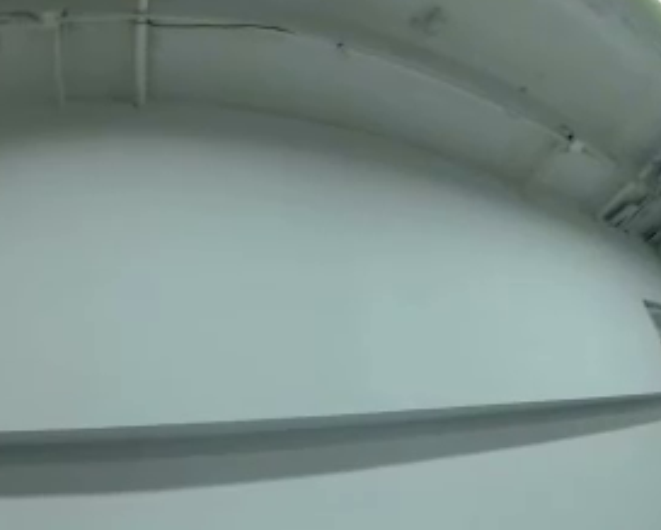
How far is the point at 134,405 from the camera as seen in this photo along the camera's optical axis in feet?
3.219

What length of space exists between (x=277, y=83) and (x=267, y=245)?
3.061ft

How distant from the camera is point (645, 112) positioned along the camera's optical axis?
1.937 metres

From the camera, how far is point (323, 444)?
1.115 meters

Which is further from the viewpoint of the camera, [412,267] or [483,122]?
[483,122]

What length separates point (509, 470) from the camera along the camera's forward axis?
44.02 inches

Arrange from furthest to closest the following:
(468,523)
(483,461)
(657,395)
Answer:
(657,395) → (483,461) → (468,523)

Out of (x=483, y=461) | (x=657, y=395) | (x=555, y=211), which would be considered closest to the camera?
(x=483, y=461)

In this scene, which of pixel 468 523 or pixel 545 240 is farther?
pixel 545 240

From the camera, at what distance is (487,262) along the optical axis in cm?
165.7

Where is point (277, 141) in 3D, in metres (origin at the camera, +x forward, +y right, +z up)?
(1.843, -0.256, 0.568)

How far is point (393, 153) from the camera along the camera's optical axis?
2.026m

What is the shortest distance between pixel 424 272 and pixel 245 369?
0.803 meters

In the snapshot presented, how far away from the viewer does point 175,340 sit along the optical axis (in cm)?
112.8

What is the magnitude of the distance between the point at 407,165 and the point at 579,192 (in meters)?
1.344

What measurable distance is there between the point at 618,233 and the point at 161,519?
3.246m

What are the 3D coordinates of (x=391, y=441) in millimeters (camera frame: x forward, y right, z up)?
(1148, 180, -593)

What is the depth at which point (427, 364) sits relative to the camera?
1.219 m

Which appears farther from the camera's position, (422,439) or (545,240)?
(545,240)

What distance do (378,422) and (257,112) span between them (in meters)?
1.599

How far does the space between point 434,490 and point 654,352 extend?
5.684 ft

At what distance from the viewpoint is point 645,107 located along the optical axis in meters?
1.910

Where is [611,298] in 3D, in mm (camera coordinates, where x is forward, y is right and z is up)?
(1773, 1633, -97)
